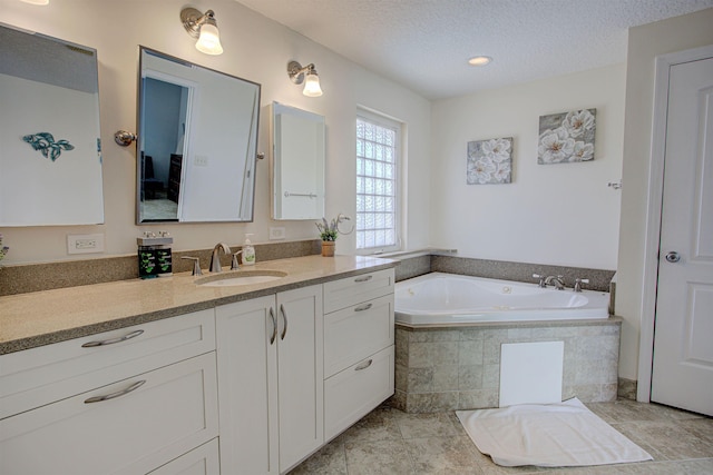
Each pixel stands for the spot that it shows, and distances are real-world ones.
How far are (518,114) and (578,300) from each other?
174 centimetres

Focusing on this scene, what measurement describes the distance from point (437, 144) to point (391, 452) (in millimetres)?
2970

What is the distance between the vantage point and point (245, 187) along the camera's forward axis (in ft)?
6.79

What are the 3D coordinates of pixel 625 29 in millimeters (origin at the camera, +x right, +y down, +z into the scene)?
(1740, -1347, 2314)

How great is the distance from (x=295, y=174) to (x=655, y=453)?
2.53 meters

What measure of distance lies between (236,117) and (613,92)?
2890 mm

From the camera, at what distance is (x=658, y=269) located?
2307 millimetres

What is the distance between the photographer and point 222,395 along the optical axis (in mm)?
1314

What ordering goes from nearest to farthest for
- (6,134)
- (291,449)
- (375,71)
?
(6,134) → (291,449) → (375,71)

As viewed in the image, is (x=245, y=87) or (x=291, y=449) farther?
(x=245, y=87)

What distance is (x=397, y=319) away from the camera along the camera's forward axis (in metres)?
2.30

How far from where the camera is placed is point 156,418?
113cm

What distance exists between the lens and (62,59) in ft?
4.50

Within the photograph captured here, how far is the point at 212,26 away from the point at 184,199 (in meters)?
0.83

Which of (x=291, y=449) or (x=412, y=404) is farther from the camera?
(x=412, y=404)

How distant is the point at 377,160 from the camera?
3287mm

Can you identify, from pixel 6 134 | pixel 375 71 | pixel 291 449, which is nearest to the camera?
pixel 6 134

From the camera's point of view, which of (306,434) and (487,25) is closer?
(306,434)

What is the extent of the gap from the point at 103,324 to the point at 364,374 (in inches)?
54.6

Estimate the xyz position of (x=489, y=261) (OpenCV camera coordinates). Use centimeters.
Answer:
(132, 24, 355)

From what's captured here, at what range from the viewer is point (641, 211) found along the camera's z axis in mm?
2346

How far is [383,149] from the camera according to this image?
3377 mm

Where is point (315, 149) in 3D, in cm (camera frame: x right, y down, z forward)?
(-28, -61, 248)
